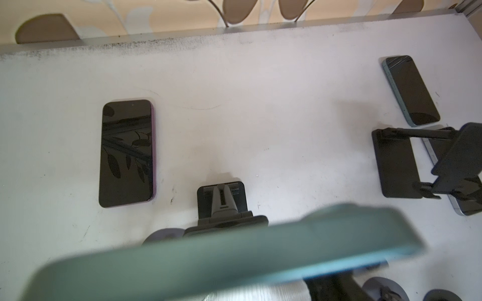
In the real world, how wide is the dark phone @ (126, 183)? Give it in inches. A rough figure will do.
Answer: 3 inches
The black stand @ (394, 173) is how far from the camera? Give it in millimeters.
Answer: 288 millimeters
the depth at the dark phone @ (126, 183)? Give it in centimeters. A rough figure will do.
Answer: 23 centimeters
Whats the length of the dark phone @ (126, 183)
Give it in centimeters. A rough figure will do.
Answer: 15 centimeters
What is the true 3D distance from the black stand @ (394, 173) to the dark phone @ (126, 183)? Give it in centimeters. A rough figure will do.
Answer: 43 centimeters
